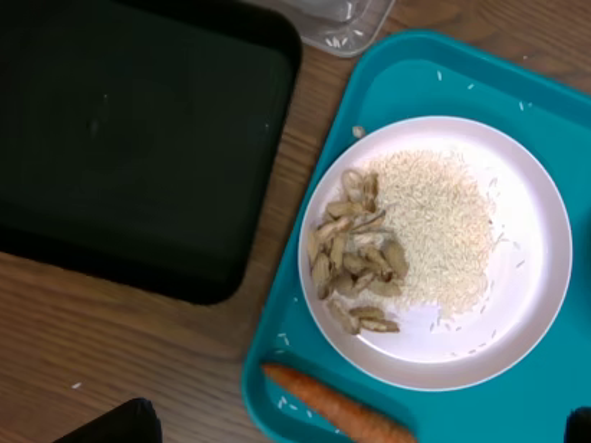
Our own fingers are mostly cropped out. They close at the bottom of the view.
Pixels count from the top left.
Relative to the gripper's fingertips, the carrot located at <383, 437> is positioned 14 mm right, 179 mm down and 163 mm forward.
In the photo, the white round plate located at <443, 357> is found to the right of the gripper.
The white round plate located at <443, 357> appears at a camera distance of 340 mm.
